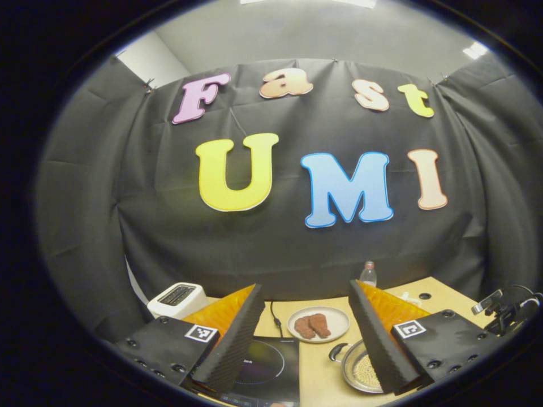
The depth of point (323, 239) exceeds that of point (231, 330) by 591 millimetres.
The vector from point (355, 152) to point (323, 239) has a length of 431 millimetres.
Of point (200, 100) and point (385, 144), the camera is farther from point (200, 100).
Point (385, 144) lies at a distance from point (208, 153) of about 781 millimetres.
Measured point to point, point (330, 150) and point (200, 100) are 782 millimetres apart.
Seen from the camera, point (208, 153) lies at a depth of 730 millimetres.
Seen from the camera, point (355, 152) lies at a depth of 667 millimetres.
